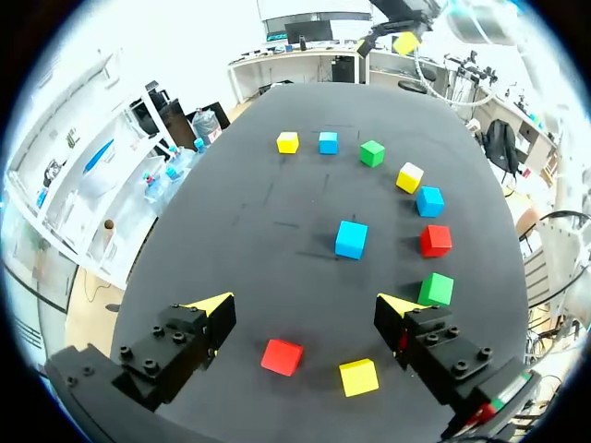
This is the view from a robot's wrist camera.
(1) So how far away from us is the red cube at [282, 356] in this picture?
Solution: 0.146 m
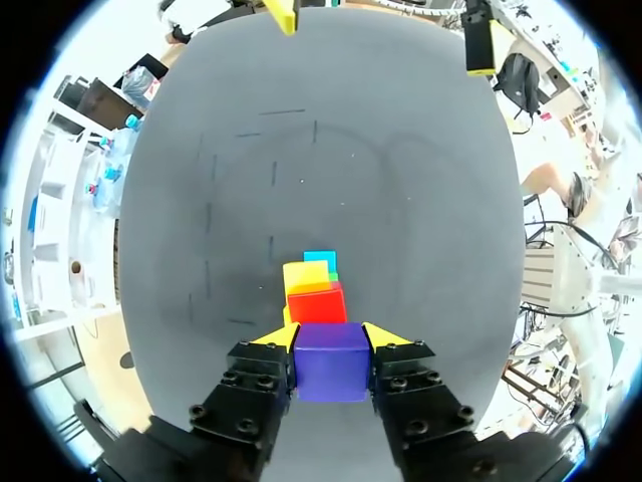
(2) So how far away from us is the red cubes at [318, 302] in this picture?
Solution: 0.113 m
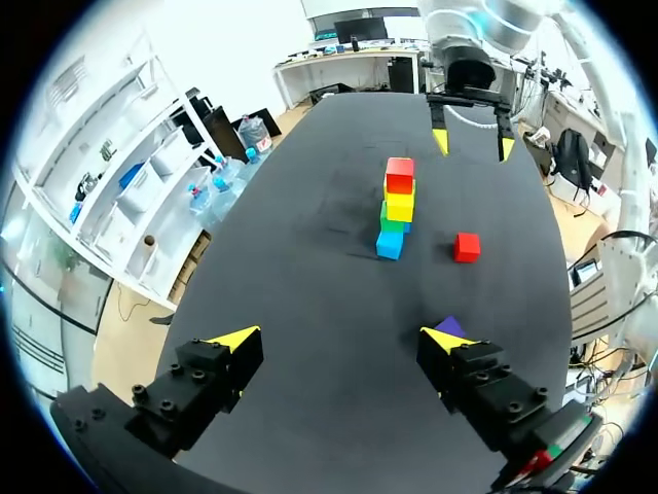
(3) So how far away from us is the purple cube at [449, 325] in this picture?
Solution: 0.208 m
